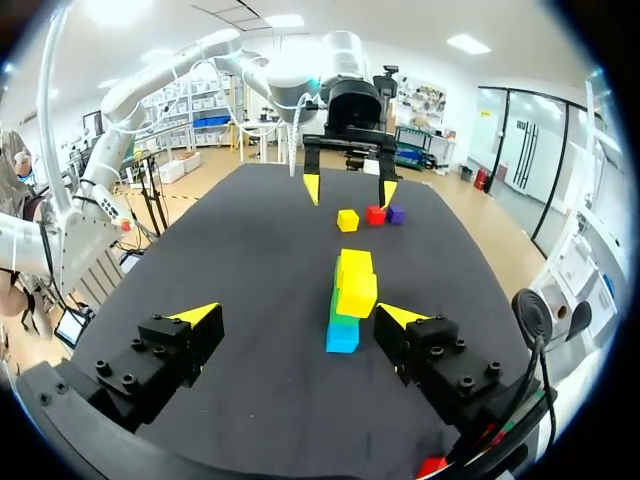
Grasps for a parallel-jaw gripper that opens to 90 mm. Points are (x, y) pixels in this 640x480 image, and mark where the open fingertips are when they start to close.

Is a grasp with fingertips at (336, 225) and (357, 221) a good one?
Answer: Yes

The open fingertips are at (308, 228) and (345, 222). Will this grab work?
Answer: No

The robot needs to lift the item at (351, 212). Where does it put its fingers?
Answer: [[329, 226], [362, 220]]

